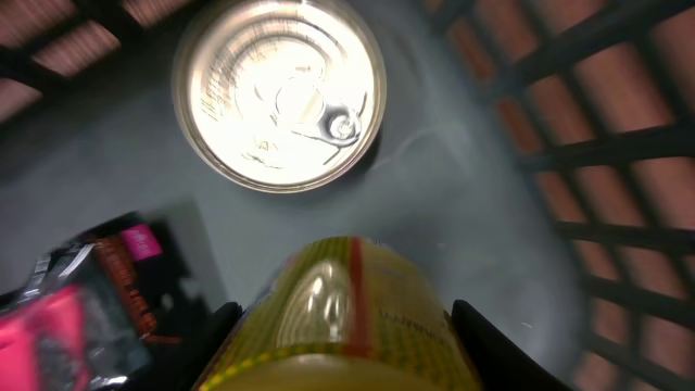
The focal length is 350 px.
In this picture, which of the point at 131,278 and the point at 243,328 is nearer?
the point at 243,328

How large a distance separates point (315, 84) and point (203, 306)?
111mm

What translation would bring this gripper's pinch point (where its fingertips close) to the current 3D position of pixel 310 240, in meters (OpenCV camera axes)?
(-0.017, -0.013, 0.070)

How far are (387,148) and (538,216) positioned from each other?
0.077 meters

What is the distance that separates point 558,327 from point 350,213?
0.375ft

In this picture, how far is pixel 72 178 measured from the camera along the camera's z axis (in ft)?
0.506

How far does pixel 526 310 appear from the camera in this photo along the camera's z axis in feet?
0.559

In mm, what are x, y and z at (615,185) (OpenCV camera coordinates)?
(90, -4, 117)

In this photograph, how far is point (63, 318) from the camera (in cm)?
14.7

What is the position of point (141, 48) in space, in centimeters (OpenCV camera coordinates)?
(-8.7, -6.2, 14.6)

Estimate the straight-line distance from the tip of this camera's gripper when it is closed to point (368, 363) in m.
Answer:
0.039

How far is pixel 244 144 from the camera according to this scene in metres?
0.131

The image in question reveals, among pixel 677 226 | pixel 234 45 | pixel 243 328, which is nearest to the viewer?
pixel 243 328

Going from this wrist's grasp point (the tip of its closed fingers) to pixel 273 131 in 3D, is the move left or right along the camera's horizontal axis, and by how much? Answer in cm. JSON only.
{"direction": "left", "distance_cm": 2.7}

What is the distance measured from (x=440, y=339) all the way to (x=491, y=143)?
0.378 ft

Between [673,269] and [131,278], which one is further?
[131,278]

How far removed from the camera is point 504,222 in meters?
0.168

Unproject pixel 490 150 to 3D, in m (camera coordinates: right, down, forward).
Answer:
(0.066, -0.021, 0.162)

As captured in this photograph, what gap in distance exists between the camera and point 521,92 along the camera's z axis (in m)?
0.130

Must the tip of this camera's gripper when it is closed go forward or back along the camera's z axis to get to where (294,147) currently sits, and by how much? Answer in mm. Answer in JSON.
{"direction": "forward", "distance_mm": 38}

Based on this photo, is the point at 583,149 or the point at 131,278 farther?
the point at 131,278

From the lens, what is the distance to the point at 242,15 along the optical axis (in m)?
0.128

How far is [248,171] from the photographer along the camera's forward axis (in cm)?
13.2

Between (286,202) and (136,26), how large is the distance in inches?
3.60

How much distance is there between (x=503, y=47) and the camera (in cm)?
12.4

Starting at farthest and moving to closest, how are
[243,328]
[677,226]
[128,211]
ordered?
1. [128,211]
2. [677,226]
3. [243,328]

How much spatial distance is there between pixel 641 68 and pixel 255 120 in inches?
4.62
